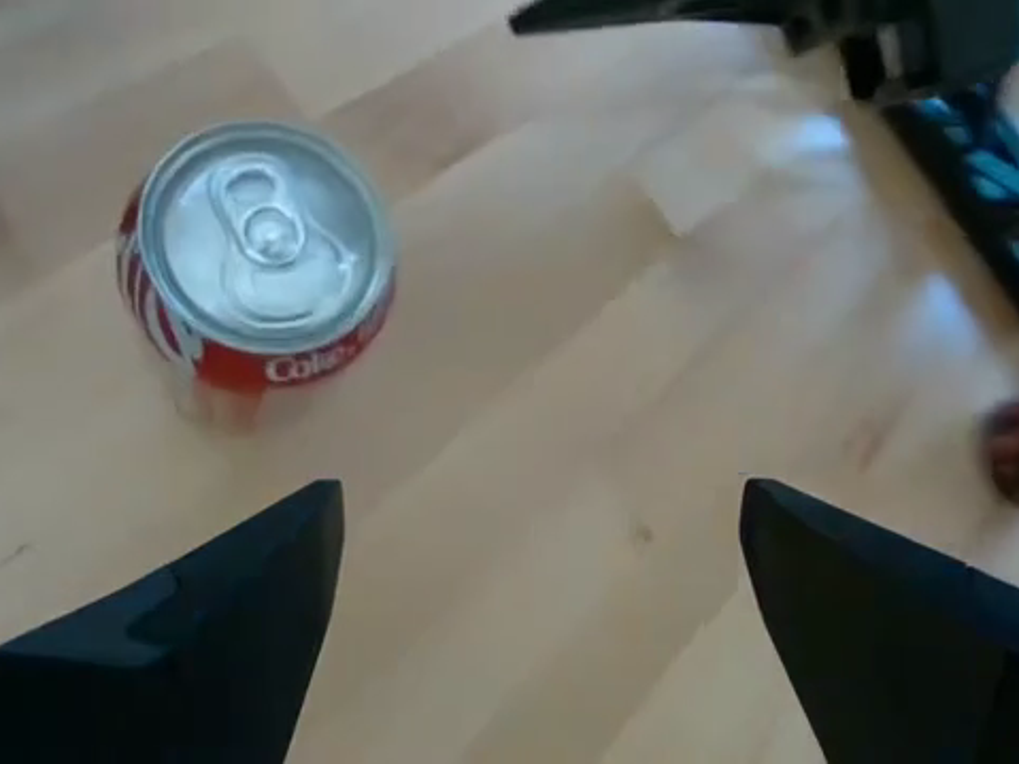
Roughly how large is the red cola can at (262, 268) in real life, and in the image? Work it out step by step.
True size ≈ 6.0 cm
Edge pixels: (194, 135), (318, 377)
Size in pixels = √((318 - 194)² + (377 - 135)²) = 272 px
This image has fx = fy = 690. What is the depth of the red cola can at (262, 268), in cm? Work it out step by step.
Depth = focal length · true size / size in pixels = 690 · 6.0 / 272 = 15.2 cm
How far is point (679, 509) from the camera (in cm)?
32.5
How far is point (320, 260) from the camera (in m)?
0.157
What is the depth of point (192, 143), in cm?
15.0
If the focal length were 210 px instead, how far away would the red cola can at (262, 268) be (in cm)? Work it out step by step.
Depth = focal length · true size / size in pixels = 210 · 6.0 / 272 = 4.6 cm
